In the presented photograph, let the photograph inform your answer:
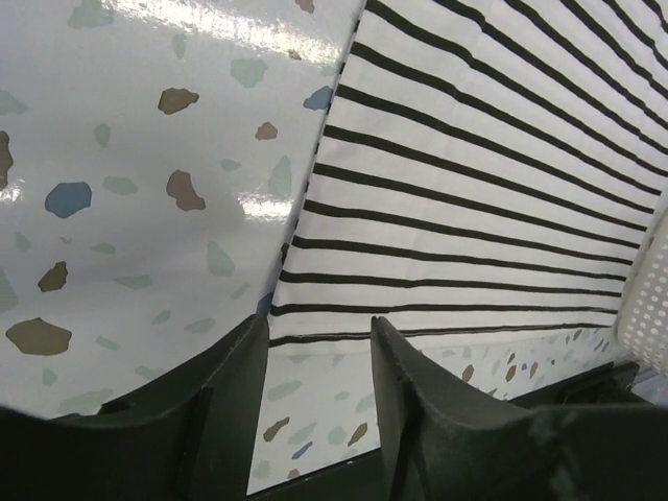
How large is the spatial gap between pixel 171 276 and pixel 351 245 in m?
0.094

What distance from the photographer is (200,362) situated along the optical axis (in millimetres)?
96

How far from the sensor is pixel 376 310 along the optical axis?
0.254m

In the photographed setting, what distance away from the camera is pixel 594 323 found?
450mm

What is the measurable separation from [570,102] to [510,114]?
0.207 feet

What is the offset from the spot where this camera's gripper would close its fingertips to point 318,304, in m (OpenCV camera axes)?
(-0.004, 0.004, 0.080)

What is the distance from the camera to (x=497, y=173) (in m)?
0.268

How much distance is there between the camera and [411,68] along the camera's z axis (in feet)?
0.668

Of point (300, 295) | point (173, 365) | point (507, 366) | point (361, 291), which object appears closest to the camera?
point (173, 365)

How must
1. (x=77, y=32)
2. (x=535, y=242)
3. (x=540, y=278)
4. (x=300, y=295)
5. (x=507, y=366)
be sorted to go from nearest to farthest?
(x=77, y=32)
(x=300, y=295)
(x=535, y=242)
(x=540, y=278)
(x=507, y=366)

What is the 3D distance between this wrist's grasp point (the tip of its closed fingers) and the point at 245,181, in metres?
0.073

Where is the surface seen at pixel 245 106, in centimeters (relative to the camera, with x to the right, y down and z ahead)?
(-3.9, -6.1, 16.8)

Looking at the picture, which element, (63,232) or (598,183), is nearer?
(63,232)

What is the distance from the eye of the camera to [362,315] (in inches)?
9.85

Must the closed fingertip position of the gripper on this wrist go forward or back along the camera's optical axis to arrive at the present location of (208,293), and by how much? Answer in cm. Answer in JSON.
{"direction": "forward", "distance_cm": 4.2}

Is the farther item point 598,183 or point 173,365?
point 598,183

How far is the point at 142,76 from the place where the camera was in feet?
0.476

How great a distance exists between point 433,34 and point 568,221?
21.6 centimetres

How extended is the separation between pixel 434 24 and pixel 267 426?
23.9 centimetres

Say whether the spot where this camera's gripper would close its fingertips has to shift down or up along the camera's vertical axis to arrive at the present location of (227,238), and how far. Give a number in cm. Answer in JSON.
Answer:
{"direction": "up", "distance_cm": 3.1}

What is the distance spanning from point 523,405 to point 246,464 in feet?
1.306

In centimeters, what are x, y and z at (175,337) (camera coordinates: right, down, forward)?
(-7.7, 3.9, 19.0)

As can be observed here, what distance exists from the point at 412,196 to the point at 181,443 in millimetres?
195

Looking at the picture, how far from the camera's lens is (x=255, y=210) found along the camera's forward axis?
0.187 m

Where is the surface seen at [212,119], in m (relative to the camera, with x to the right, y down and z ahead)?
(-0.052, -0.054, 0.163)

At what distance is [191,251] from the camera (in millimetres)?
178

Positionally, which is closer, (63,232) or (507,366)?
(63,232)
